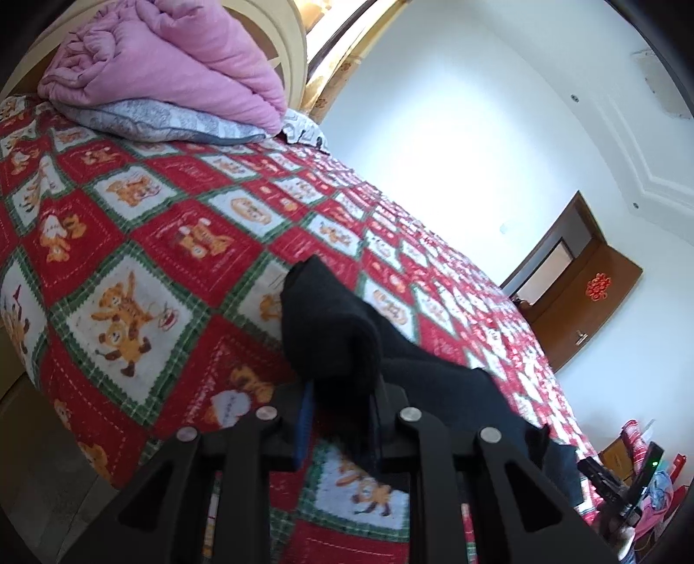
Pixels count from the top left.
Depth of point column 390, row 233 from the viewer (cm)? It's roughly 64.0 centimetres from the lens.
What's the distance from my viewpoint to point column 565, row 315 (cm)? Its depth is about 220.7 centimetres.
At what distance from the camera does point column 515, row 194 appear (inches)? 81.2 inches, roughly.
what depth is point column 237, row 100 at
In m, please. 0.366 metres from the camera.
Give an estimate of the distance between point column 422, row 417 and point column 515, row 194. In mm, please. Roughly 2829 millimetres.
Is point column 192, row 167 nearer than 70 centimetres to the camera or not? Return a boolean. true
